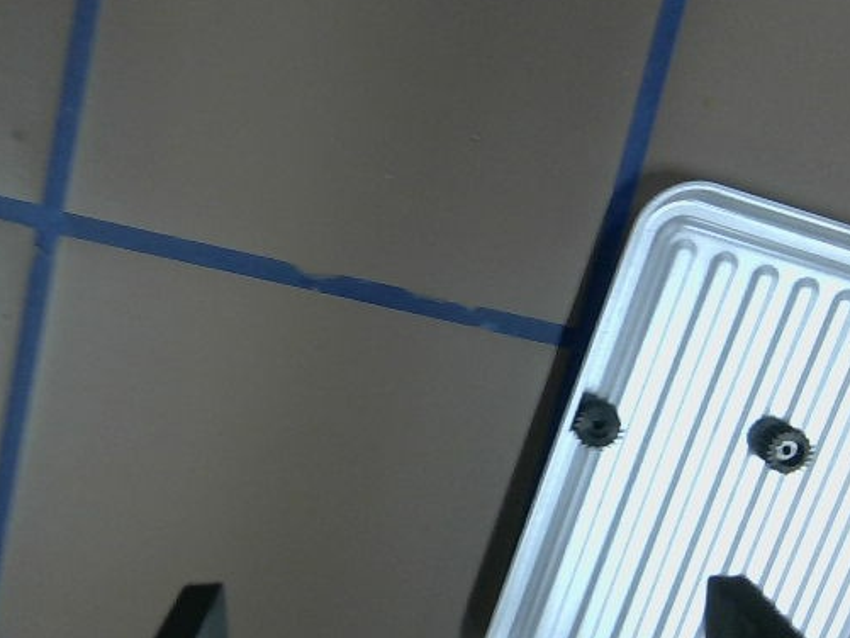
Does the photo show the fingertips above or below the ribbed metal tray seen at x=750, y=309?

below

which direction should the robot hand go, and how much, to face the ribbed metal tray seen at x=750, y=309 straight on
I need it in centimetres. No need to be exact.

14 right, 4 up

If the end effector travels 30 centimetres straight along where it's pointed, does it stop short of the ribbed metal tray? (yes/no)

no

